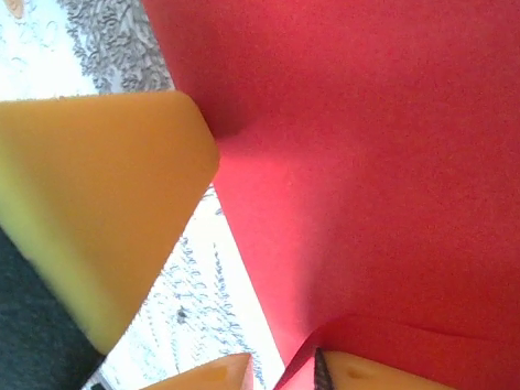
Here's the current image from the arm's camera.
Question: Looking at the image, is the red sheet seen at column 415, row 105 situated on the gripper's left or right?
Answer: From what I can see, right.

